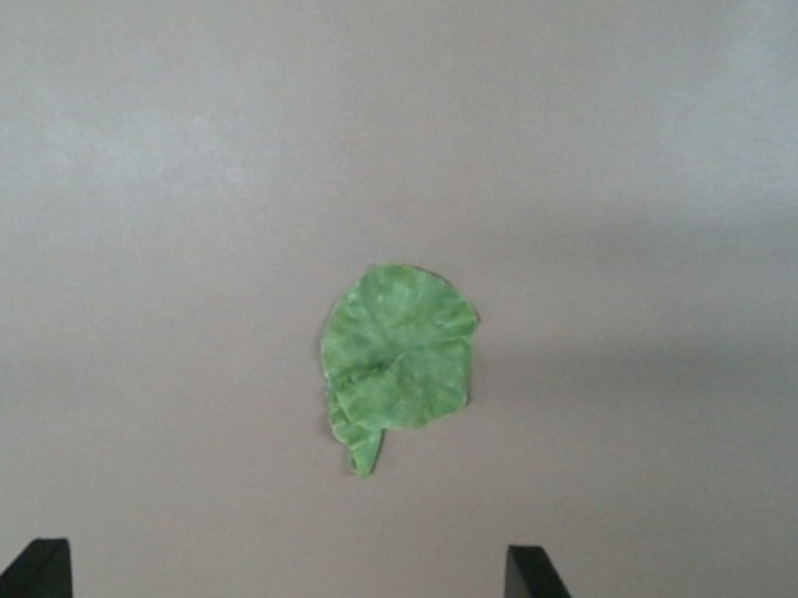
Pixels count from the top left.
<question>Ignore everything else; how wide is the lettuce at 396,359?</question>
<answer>11.8 cm.</answer>
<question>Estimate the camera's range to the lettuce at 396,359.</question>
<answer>50.1 cm.</answer>
